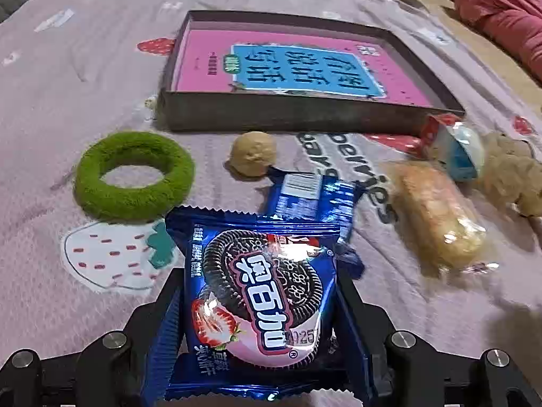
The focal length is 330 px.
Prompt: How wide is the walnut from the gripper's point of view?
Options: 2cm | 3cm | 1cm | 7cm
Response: 3cm

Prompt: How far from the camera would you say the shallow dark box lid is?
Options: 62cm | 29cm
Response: 29cm

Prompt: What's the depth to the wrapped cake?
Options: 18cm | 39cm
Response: 18cm

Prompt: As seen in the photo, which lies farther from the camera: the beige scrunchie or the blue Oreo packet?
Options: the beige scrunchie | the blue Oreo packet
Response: the beige scrunchie

